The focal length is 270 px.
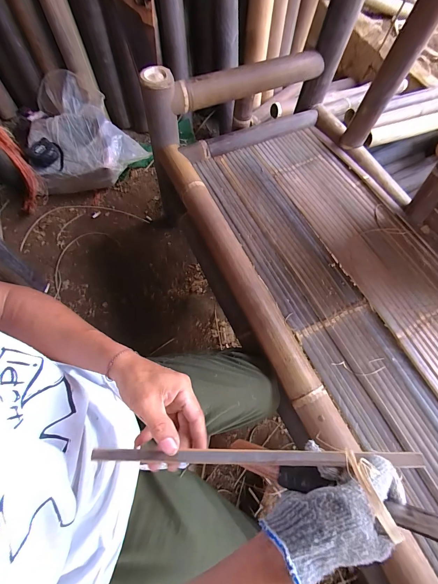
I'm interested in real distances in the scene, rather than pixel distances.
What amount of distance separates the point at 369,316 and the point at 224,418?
350mm

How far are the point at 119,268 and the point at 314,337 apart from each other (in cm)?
65.7

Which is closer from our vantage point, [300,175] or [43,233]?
[300,175]

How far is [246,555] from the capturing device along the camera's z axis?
0.272 metres

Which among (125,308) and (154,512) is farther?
(125,308)

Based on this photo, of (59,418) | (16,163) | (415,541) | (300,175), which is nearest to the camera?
(59,418)

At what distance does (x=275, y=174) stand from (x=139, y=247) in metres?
0.503

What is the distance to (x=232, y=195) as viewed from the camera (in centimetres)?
65.4

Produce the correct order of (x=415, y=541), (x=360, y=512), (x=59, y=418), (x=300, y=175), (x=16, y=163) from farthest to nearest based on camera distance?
(x=16, y=163)
(x=300, y=175)
(x=415, y=541)
(x=59, y=418)
(x=360, y=512)

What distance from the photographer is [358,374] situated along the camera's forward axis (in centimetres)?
50.4

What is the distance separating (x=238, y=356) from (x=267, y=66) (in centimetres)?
66.1

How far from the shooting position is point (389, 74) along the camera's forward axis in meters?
0.569

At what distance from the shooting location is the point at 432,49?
1267mm

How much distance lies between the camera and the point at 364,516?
0.801 ft

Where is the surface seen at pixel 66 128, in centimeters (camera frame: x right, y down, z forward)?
(-51.2, -54.9, 91.2)

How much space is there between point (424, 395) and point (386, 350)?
9.8cm

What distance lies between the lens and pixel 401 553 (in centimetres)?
40.5

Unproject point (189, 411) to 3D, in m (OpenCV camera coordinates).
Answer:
(-0.035, 0.140, 0.318)

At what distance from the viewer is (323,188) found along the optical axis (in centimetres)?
67.5

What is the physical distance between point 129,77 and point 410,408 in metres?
1.247

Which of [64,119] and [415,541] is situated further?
[64,119]

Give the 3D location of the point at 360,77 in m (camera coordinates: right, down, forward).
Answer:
(0.671, -1.018, 1.289)

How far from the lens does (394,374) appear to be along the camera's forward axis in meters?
0.510
